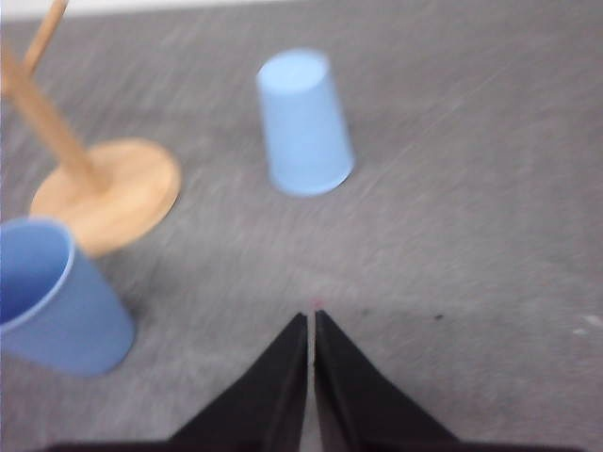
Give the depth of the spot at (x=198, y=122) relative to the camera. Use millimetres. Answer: It's roughly 492 mm from the lens.
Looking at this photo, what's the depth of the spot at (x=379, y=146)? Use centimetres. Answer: Close to 42.9 cm.
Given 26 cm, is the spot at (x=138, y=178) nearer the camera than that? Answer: no
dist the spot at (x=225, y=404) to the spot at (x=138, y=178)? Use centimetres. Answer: I'd say 39.1 cm.
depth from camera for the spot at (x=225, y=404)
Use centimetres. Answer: 7.7 cm from the camera.
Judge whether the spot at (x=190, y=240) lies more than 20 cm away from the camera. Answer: yes
